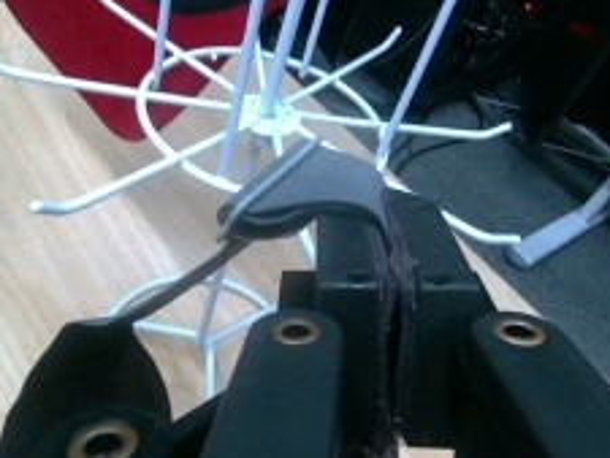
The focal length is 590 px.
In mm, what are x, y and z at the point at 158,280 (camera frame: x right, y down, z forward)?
(-101, 35, 411)

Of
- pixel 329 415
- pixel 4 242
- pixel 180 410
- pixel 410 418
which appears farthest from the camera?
pixel 4 242

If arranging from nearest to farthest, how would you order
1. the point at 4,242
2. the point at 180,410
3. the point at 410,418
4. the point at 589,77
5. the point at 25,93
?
the point at 410,418, the point at 180,410, the point at 4,242, the point at 25,93, the point at 589,77

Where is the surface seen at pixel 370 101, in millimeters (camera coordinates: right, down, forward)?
(197, -386, 1769)

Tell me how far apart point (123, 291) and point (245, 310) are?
8.4cm

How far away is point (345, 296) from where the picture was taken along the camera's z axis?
0.081 m

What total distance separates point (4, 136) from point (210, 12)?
0.248 m

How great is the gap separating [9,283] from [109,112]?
0.446 feet

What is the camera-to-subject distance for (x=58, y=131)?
479 millimetres

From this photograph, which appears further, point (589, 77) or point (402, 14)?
point (402, 14)

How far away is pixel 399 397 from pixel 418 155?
5.414ft

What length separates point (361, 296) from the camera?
0.081 m

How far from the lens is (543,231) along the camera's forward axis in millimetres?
1580

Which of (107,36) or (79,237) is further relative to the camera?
(79,237)

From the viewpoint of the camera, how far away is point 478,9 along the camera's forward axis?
5.633ft

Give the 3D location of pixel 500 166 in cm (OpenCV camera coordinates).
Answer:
(59.6, -19.1, 178.5)

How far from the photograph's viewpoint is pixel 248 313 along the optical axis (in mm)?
418

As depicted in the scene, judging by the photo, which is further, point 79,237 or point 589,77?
point 589,77

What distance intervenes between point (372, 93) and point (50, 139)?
1.439 meters

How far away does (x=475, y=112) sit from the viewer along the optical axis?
77.24 inches

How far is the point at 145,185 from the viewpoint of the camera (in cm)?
47.0

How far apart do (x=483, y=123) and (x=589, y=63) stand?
19.05 inches

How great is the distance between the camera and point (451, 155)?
1741 millimetres
